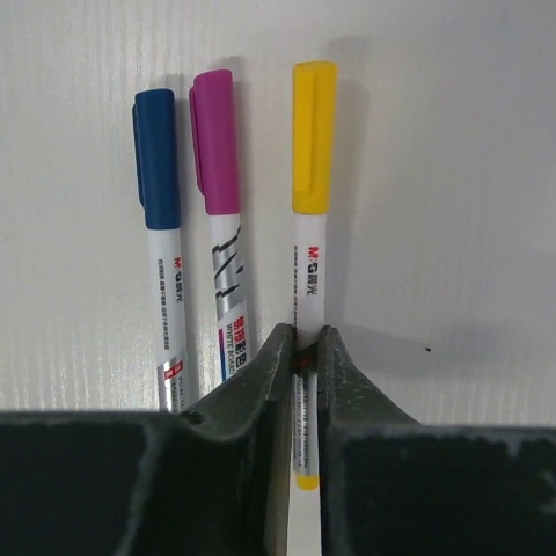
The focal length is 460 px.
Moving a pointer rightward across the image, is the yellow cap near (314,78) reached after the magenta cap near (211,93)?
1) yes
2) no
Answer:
1)
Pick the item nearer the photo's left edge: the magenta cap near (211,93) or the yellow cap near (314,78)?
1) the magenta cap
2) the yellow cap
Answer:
1)
